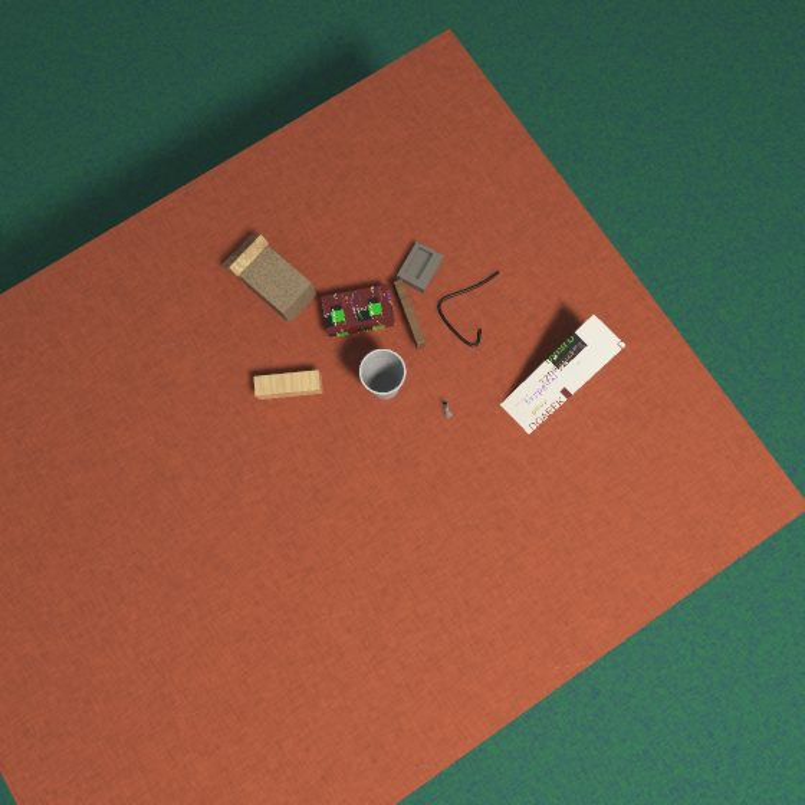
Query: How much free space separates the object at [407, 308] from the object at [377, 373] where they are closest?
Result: 5.5 cm
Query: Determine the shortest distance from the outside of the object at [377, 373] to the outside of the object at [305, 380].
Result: 7.9 cm
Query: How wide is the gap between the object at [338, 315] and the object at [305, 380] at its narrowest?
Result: 6.7 cm
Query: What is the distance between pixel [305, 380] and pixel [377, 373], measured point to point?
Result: 12.5 cm
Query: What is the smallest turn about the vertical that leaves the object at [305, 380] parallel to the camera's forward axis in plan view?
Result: 85°
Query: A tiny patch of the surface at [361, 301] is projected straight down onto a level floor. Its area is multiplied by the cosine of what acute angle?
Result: 0°
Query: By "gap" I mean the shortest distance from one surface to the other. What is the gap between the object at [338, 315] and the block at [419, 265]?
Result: 2.8 cm
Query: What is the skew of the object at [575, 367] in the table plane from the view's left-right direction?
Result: 43°
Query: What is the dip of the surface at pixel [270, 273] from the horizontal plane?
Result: 0°
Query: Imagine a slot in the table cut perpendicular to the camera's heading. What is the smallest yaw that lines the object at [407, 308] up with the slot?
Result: 70°
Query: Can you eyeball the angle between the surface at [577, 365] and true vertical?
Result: 62°
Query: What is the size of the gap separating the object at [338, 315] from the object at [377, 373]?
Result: 7.2 cm
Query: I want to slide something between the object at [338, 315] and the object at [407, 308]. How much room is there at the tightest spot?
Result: 1.2 cm
